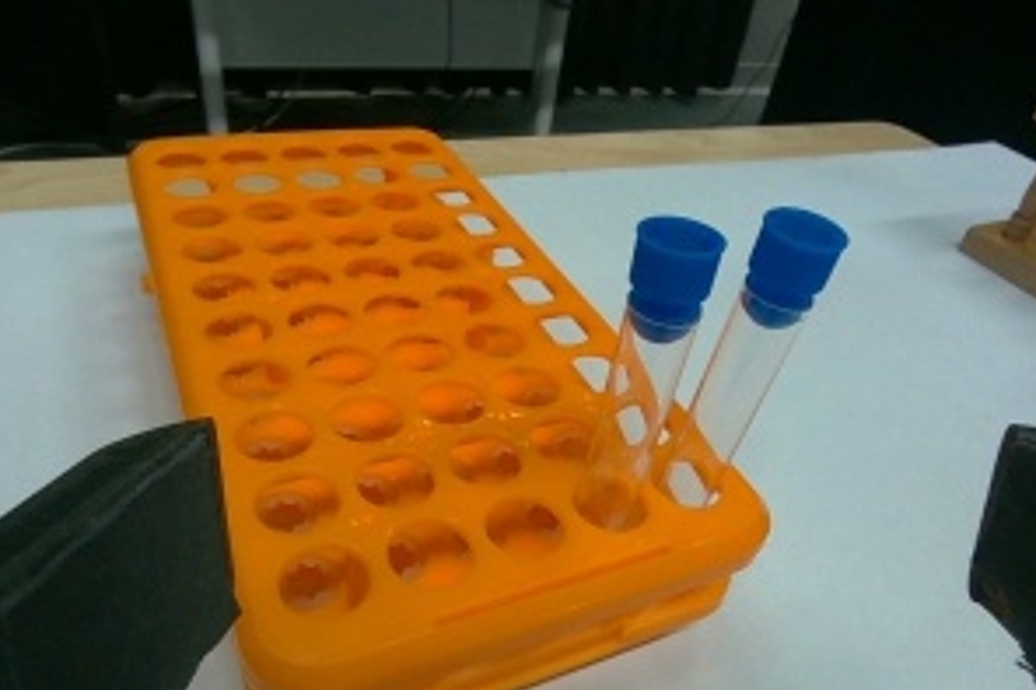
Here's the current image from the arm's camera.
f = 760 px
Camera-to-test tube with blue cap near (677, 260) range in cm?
13.4
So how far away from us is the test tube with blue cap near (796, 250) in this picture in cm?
14.0
